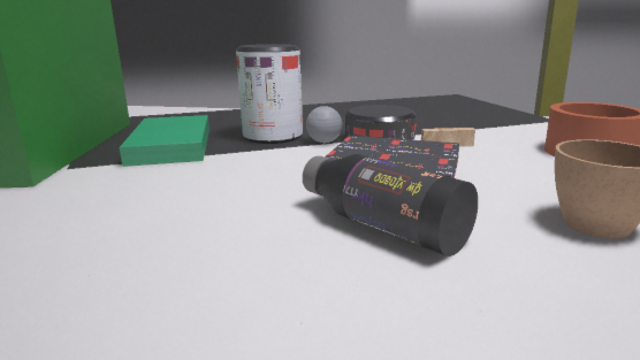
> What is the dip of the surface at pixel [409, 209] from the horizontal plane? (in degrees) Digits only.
73
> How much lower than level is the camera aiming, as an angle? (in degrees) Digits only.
20
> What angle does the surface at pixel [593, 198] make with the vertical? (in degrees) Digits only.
12
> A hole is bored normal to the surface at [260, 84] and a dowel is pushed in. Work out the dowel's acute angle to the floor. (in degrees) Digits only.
0
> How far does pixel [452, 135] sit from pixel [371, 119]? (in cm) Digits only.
10
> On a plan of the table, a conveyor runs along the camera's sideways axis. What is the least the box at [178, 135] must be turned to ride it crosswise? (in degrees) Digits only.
10
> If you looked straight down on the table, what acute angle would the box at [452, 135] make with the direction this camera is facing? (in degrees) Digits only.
87
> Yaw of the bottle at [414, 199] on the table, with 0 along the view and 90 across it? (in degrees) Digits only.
44
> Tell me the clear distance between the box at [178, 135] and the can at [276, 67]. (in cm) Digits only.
4
